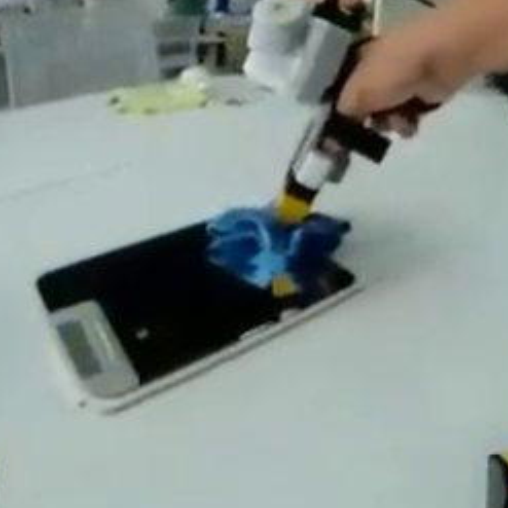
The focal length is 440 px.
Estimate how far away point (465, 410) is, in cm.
24.1
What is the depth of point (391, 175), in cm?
56.7
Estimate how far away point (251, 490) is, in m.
0.20
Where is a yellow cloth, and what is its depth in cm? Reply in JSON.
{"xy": [161, 97], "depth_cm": 94.4}
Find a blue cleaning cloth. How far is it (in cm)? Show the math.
Position in the image: (262, 247)
Endpoints: (207, 245), (335, 251)
Apparent size = √((335 - 207)² + (251 - 245)²) = 128 px
Actual size ≈ 11.3 cm
Distance from the camera = focal length × actual size / apparent size = 440 × 11.3 / 128 = 38.8 cm
